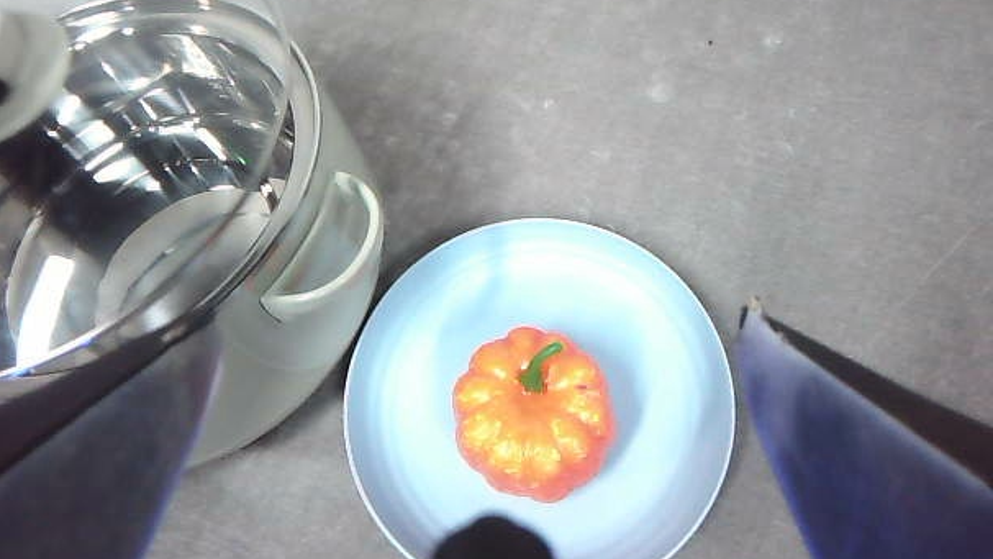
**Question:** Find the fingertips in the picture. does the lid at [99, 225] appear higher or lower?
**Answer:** Higher.

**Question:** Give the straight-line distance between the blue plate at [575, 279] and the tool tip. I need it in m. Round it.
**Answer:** 0.30 meters.

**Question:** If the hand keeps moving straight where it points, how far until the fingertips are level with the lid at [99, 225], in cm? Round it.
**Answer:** 30 centimeters.

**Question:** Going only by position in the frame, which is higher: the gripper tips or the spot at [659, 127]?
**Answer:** The spot at [659, 127].

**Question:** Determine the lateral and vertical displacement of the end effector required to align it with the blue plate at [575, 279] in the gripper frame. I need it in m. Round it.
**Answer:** Right: 0.06 meters; down: 0.14 meters.

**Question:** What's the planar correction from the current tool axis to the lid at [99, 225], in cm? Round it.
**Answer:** Left: 23 centimeters; down: 12 centimeters.

